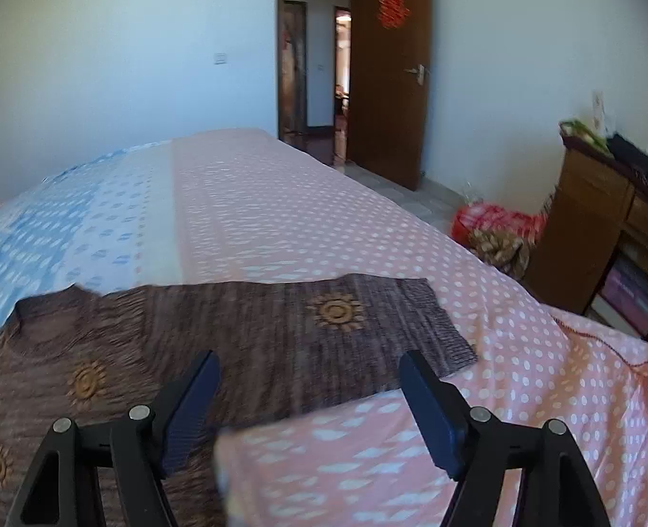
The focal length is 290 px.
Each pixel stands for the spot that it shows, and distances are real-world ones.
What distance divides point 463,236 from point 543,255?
532mm

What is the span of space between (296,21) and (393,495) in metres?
4.442

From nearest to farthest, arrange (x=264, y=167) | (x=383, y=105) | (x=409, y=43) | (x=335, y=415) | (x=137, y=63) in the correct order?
1. (x=335, y=415)
2. (x=264, y=167)
3. (x=137, y=63)
4. (x=409, y=43)
5. (x=383, y=105)

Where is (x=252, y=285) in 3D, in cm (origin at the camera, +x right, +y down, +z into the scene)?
(-8.3, 2.5, 33.3)

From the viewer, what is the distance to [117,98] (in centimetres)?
145.3

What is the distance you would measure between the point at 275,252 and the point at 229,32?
2179 mm

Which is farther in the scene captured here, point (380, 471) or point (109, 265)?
point (109, 265)

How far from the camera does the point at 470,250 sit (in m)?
1.405

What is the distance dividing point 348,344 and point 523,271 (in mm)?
1245

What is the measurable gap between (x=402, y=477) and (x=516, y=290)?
0.307m

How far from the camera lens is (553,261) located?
95.7cm

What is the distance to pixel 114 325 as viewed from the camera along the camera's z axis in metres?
0.258

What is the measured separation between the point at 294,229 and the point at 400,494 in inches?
14.75

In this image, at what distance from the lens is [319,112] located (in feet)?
12.808

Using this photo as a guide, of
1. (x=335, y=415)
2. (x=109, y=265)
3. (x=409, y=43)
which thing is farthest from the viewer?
(x=409, y=43)

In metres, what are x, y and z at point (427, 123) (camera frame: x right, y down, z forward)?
(0.818, -1.089, 2.012)

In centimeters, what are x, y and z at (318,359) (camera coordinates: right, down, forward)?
(-0.4, 8.5, 25.3)

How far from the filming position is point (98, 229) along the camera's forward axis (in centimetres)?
44.7

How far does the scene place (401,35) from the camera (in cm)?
171.9

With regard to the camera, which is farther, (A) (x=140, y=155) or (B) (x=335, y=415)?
(A) (x=140, y=155)

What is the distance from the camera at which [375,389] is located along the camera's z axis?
22.9 centimetres

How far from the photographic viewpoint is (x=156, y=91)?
158.9 cm
